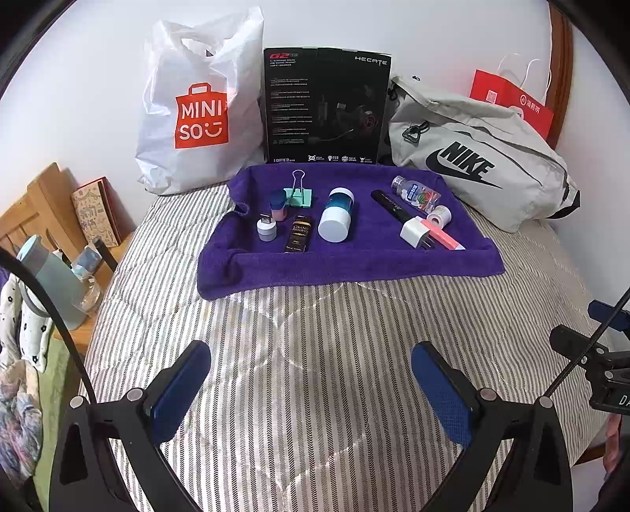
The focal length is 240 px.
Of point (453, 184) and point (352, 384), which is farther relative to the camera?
point (453, 184)

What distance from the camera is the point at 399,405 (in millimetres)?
179

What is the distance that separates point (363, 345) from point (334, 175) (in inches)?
10.87

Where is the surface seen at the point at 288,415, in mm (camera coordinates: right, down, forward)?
(-19, 118, 175)

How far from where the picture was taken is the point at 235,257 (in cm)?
23.4

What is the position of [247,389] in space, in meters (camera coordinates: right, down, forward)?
(-0.055, 0.101, 0.189)

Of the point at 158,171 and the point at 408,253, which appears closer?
the point at 408,253

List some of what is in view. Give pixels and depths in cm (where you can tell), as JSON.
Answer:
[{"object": "small grey plug", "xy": [267, 229], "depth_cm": 28.0}, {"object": "wooden bedside stand", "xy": [123, 248]}, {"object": "grey sling bag", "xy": [473, 158], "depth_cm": 30.5}, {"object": "pale blue kettle", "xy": [51, 280]}, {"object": "white charger", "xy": [414, 233], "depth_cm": 28.0}, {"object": "red paper bag", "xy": [512, 102]}]

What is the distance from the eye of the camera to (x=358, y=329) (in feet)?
0.747

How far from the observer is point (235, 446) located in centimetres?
15.5

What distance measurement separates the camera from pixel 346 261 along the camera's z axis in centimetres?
24.1

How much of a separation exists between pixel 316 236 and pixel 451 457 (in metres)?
0.290

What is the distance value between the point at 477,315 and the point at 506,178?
245 millimetres

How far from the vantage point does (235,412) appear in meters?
0.174

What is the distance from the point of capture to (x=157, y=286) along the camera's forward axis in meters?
0.256

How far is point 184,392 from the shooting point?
0.076 meters

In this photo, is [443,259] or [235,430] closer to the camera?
[235,430]

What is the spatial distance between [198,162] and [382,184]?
30.8cm
